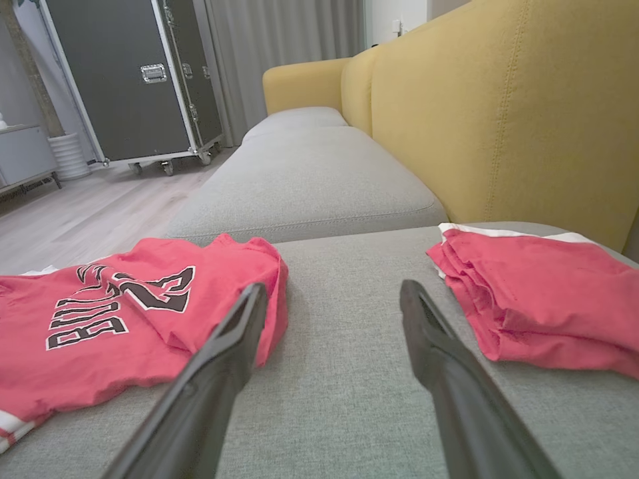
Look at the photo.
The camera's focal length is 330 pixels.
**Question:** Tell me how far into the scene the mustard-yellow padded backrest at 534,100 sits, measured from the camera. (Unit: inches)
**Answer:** 18.8 in

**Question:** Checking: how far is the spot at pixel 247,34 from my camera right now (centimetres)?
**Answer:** 314.8 cm

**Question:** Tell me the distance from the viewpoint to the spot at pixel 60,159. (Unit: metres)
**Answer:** 2.740 m

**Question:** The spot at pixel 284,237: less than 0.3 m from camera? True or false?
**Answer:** false

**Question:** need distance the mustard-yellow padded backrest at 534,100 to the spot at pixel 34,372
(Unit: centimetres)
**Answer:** 65.0 cm

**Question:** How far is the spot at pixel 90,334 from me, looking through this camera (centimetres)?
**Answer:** 27.8 cm

